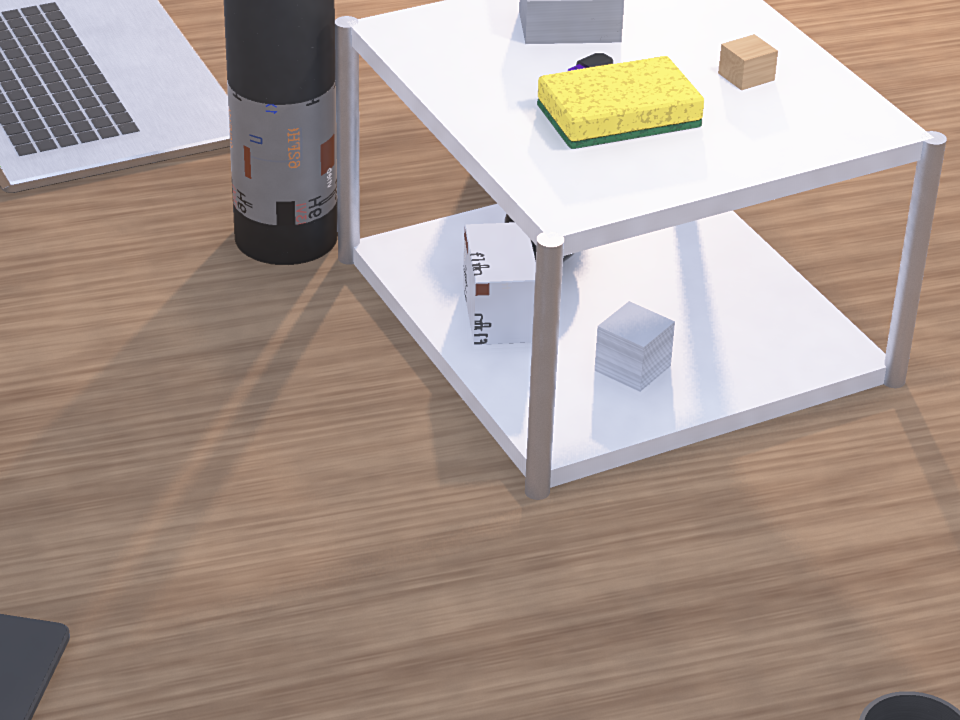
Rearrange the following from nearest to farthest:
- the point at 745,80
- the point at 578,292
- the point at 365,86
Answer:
the point at 745,80
the point at 578,292
the point at 365,86

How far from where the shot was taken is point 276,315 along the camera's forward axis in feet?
6.15

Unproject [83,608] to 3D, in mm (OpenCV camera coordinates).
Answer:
(-274, 171, 1592)

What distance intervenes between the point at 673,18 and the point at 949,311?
33.7 centimetres

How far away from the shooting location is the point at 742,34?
1809 mm

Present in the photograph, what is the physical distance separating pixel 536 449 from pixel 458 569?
0.11m

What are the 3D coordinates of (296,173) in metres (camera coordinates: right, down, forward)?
(-0.150, -0.152, 1.880)

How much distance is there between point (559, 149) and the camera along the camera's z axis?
166.4 cm

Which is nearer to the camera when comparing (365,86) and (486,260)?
(486,260)

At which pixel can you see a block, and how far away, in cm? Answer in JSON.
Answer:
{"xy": [748, 62], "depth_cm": 172.6}

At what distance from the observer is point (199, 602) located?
160.0 cm

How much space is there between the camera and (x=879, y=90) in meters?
2.19

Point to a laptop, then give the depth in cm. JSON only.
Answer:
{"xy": [99, 91], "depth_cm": 212.8}

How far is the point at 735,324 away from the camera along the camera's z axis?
185.2cm

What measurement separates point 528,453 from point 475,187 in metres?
0.42

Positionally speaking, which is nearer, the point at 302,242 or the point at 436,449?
the point at 436,449

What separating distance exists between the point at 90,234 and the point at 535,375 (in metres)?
0.51

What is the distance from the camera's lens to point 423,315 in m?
1.85

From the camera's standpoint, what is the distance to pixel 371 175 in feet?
6.72
